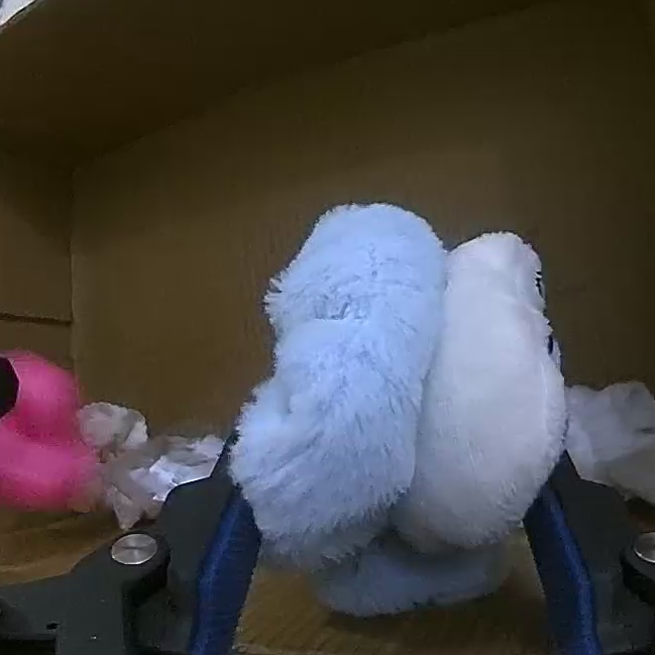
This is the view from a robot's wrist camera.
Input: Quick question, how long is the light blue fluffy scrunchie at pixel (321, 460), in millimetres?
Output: About 62 millimeters
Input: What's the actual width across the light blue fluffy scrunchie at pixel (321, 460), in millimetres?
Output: About 23 millimeters
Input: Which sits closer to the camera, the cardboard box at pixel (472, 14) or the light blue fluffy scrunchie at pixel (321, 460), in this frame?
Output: The light blue fluffy scrunchie
